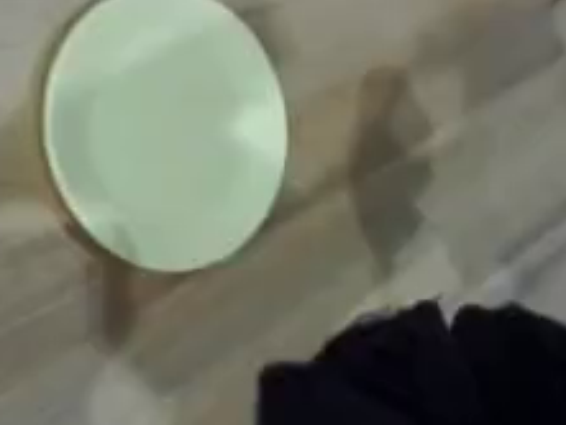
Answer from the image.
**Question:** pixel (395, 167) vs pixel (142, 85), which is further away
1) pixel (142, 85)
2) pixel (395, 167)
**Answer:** 2

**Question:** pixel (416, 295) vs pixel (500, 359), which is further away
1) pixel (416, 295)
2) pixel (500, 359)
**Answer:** 1

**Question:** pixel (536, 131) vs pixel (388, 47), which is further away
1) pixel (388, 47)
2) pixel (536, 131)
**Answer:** 2

